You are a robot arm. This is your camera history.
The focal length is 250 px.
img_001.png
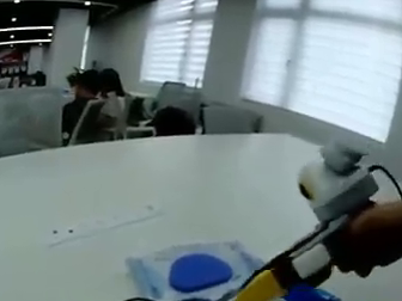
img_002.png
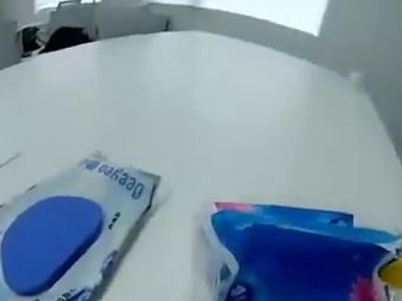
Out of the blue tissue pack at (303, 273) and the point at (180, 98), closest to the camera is the blue tissue pack at (303, 273).
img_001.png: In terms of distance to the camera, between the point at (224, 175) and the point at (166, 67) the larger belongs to the point at (166, 67).
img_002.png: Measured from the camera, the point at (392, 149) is 47 cm away.
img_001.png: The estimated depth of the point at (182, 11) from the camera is 345 cm.
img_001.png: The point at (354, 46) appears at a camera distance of 181 cm.
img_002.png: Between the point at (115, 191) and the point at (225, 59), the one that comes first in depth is the point at (115, 191).
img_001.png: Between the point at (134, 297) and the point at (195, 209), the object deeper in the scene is the point at (195, 209).
